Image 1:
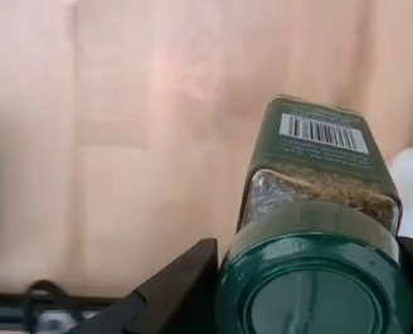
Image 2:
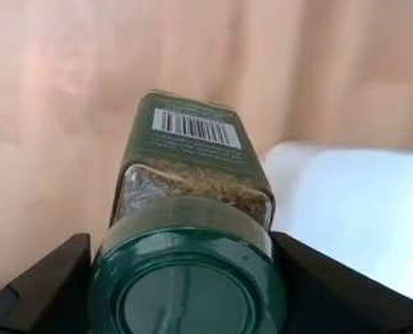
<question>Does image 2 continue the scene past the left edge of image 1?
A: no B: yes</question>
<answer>A</answer>
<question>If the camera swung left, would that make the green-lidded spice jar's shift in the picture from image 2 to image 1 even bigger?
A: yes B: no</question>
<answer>A</answer>
